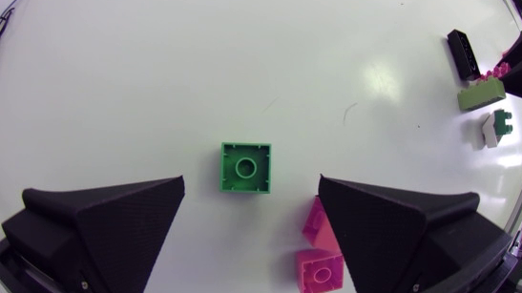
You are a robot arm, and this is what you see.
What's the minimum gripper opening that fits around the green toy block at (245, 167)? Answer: 31 mm
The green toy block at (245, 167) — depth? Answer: 138 mm
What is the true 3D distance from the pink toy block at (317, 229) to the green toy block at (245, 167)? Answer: 62 mm
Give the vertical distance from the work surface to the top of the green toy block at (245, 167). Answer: 22 mm
